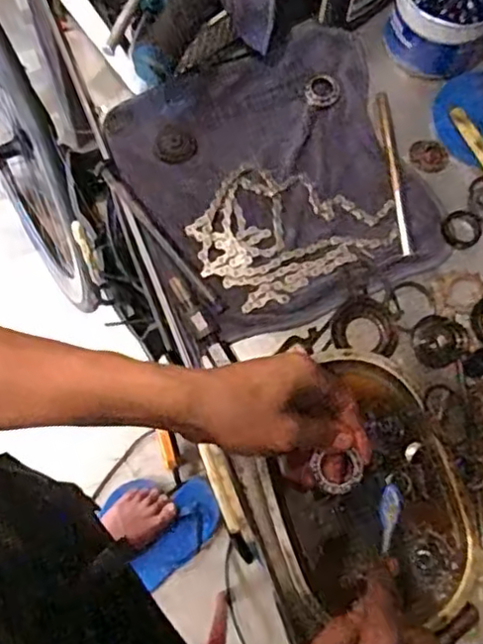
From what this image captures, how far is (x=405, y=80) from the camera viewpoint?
658 mm

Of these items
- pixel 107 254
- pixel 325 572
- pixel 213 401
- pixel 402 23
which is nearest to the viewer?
pixel 213 401

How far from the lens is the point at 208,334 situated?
567 millimetres

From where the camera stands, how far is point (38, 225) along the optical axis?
1284mm

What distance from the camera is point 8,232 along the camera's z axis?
4.875ft

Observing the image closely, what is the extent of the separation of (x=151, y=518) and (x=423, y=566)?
0.870m

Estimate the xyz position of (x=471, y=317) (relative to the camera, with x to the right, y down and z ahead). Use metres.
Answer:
(0.206, -0.005, 0.588)

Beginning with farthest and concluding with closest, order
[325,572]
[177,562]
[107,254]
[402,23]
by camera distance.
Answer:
1. [177,562]
2. [107,254]
3. [402,23]
4. [325,572]

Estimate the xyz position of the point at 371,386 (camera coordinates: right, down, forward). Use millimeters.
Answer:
(110, 54, 558)

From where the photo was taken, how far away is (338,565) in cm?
54.3

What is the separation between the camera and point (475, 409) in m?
0.579

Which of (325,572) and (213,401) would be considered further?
(325,572)

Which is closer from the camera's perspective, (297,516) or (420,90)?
(297,516)

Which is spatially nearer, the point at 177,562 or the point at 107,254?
the point at 107,254

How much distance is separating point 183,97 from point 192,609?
1.025 metres

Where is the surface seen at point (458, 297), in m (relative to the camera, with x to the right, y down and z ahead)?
(0.199, -0.023, 0.601)

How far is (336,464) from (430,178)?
0.306 meters

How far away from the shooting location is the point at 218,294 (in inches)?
22.79

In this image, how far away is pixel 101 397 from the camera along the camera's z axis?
0.414 metres

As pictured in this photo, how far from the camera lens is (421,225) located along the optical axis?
61.4 centimetres

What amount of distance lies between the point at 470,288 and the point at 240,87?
296 millimetres

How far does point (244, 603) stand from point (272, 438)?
98.8 cm

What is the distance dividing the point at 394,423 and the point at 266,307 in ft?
0.480
